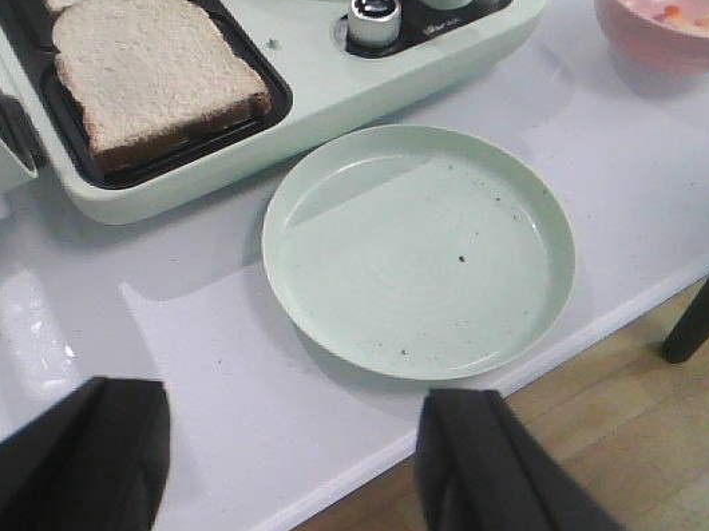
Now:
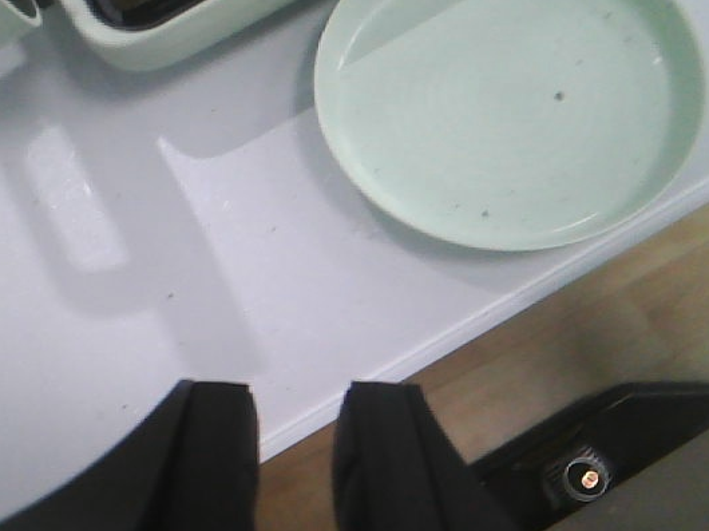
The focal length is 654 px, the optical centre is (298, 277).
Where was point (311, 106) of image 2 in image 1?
[258, 259]
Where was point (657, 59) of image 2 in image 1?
[537, 235]
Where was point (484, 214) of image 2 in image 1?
[403, 352]
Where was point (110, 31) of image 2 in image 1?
[92, 188]
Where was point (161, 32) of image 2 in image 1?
[136, 191]
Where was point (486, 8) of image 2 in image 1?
[401, 191]
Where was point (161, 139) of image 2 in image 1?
[123, 283]
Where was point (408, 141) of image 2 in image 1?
[339, 290]
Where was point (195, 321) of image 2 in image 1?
hidden
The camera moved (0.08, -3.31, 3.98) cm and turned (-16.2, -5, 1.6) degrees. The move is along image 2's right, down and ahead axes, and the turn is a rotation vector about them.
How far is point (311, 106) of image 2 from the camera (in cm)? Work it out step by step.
Same point in image 1: (258, 259)
Lens distortion: small
Corrected for the turn = (258, 259) rotated by (16.2, 5, -1.6) degrees = (312, 68)
Shift in y = 68 - 106 = -38 px
Pixels from centre = 68 - 277 = -209 px
Depth = (focal length * move down - pixels from centre * move ahead) / shift = (654 * (-3.31) - (-209) * 3.98) / (-38) = (-2164.74 - (-831.82)) / (-38) = -1332.92 / (-38) = 35.1 cm
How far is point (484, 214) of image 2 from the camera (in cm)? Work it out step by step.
Same point in image 1: (403, 352)
Lens distortion: small
Corrected for the turn = (403, 352) rotated by (16.2, 5, -1.6) degrees = (464, 161)
Shift in y = 161 - 214 = -53 px
Pixels from centre = 161 - 277 = -116 px
Depth = (focal length * move down - pixels from centre * move ahead) / shift = (654 * (-3.31) - (-116) * 3.98) / (-53) = (-2164.74 - (-461.68)) / (-53) = -1703.06 / (-53) = 32.1 cm
